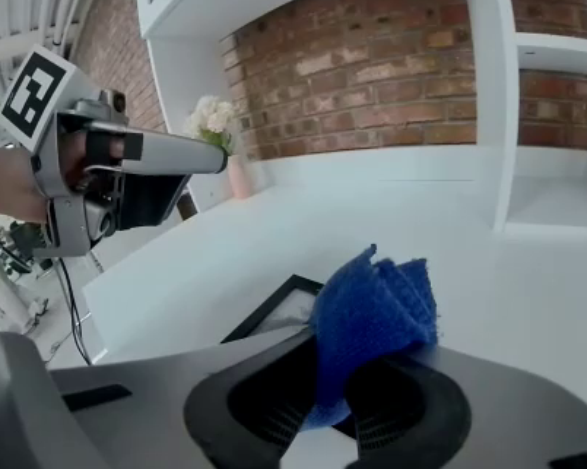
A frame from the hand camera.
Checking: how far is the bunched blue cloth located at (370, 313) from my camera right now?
Maybe 0.074 m.

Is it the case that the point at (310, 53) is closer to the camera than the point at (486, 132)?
No.

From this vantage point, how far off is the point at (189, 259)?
Close to 0.409 m.

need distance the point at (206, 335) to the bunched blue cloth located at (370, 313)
0.220 m or so.

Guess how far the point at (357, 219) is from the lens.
About 0.373 m.

